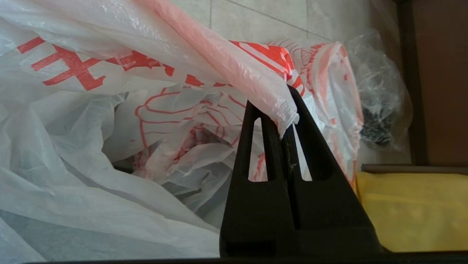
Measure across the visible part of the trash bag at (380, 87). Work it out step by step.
Actual size ≈ 38.0 cm
Edges: (372, 30), (390, 148)
Apparent size = √((390 − 372)² + (148 − 30)²) = 119 px
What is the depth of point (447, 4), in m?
1.034
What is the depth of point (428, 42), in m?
1.071
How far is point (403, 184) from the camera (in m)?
0.722
